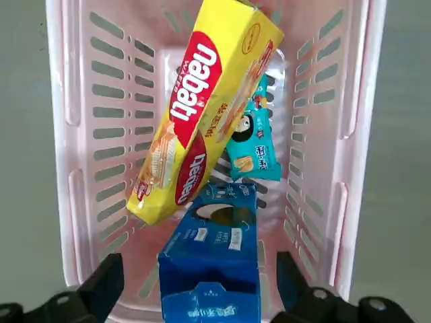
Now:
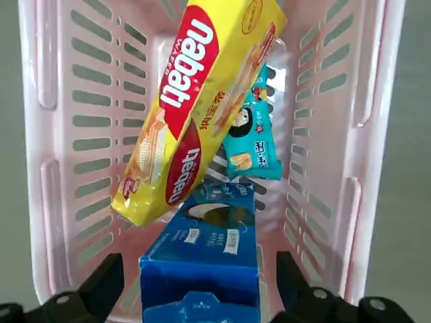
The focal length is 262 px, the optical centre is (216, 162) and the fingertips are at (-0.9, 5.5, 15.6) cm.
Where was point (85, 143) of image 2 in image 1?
[103, 153]
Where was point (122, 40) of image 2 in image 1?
[132, 56]
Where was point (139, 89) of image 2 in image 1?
[148, 99]
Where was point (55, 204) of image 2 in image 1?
[80, 207]
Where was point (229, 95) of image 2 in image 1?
[231, 105]
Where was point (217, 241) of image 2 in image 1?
[222, 239]
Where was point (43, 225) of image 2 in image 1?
[71, 226]
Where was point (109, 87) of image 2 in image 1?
[122, 100]
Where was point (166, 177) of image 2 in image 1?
[176, 180]
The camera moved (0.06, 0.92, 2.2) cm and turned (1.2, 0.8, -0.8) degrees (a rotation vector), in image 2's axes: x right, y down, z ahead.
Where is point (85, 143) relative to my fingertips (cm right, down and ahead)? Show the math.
Same point in image 1: (103, 153)
Lens distortion: small
With the camera's turn undone = (103, 153) rotated by (-1.2, -0.8, 0.8) degrees = (99, 157)
Parallax in x = 99 - 85 = 14 px
Pixels from centre = 99 - 216 = -117 px
Depth = (focal length × move right - pixels from centre × move ahead) / parallax = (262 × 0.06 - (-117) × 2.2) / 14 = (15.72 - (-257.4)) / 14 = 273.12 / 14 = 19.5 cm
Right of the camera ≈ -9.9 cm
Down from the camera ≈ -1.4 cm
Offset = (right, down, depth) - fingertips = (-9.9, -1.4, 19.5) - (-0.9, 5.5, 15.6) = (-9.0, -6.9, 3.9) cm
Between the fingers? no
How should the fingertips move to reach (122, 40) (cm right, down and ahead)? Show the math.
Same point in image 1: (132, 56)
Lens distortion: small
With the camera's turn undone = (132, 56) rotated by (-1.2, -0.8, 0.8) degrees = (130, 61)
Parallax in y = 61 - 40 = 21 px
Pixels from centre = 61 - 162 = -101 px
Depth = (focal length × move down - pixels from centre × move ahead) / parallax = (262 × 0.92 - (-101) × 2.2) / 21 = (241.04 - (-222.2)) / 21 = 463.24 / 21 = 22.1 cm
Right of the camera ≈ -8.0 cm
Down from the camera ≈ -10.4 cm
Offset = (right, down, depth) - fingertips = (-8.0, -10.4, 22.1) - (-0.9, 5.5, 15.6) = (-7.1, -15.9, 6.5) cm
Between the fingers? no
